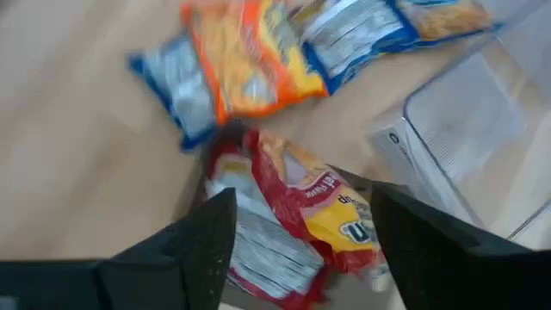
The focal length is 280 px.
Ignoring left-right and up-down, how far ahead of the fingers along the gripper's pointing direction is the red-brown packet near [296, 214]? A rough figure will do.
It's 8cm.
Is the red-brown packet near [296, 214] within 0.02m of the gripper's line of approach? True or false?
False
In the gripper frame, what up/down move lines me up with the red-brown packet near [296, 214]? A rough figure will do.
Shift 6cm down.
